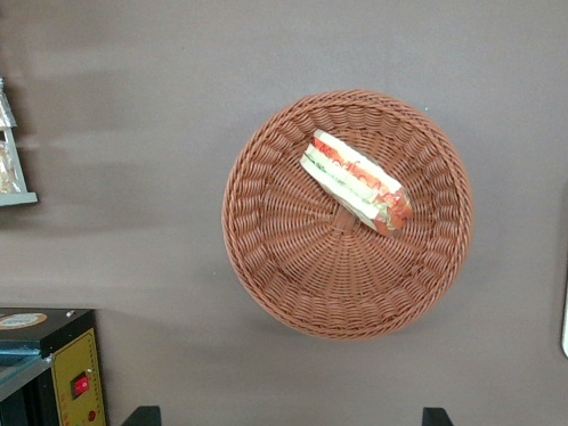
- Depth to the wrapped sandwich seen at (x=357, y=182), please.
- ~45.6 cm
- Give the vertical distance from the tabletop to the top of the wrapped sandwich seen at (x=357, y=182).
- ~13.7 cm
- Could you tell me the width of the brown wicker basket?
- ~29.1 cm
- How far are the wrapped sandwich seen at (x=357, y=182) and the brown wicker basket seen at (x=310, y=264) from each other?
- ~15.4 cm
